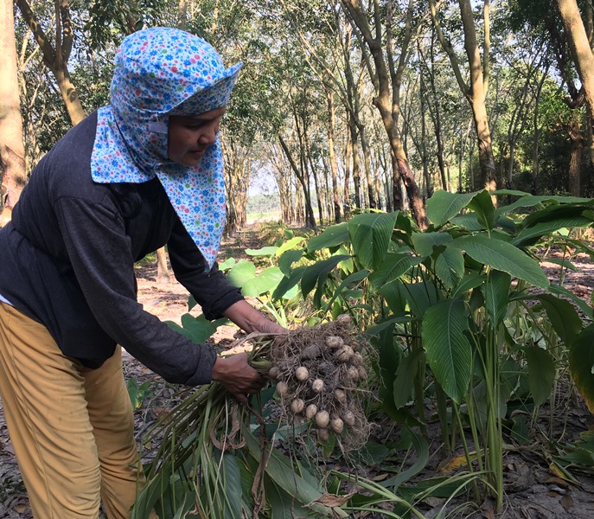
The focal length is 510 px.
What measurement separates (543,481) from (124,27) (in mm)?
8092

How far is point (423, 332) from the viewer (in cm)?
177

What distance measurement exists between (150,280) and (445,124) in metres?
26.2

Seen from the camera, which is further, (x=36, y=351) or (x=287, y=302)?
(x=287, y=302)

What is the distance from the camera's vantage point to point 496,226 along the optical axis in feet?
7.64

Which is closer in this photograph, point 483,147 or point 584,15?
point 483,147

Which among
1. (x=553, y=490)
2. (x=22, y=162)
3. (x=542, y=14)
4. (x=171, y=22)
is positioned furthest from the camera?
(x=542, y=14)

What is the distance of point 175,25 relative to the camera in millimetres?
9867

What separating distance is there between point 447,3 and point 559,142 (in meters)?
10.3

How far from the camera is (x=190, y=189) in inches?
64.6

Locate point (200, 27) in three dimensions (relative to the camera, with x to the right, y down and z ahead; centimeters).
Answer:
(-190, -456, 998)

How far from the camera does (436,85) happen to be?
28625mm

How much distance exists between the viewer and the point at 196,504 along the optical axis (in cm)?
160

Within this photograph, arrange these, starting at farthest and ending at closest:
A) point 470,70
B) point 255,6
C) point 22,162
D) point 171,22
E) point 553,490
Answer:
point 255,6
point 171,22
point 470,70
point 22,162
point 553,490

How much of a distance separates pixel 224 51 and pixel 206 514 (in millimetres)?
18096

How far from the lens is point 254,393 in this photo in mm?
1725

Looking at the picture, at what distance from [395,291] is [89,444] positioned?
1.39 meters

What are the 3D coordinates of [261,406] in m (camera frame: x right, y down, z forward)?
(-0.13, 0.55, 1.92)

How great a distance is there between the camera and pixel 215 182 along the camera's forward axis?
1.72 metres

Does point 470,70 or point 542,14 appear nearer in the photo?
point 470,70

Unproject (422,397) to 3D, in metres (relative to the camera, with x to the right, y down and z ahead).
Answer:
(0.59, 0.65, 2.39)

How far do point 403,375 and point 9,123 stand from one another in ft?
13.7

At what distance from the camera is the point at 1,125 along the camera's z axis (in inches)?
176
